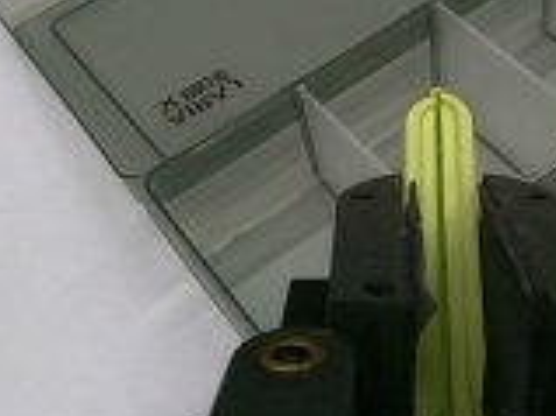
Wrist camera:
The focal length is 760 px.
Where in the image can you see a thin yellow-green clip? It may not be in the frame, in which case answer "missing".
column 449, row 256
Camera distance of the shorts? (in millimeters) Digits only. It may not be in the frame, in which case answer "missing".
missing
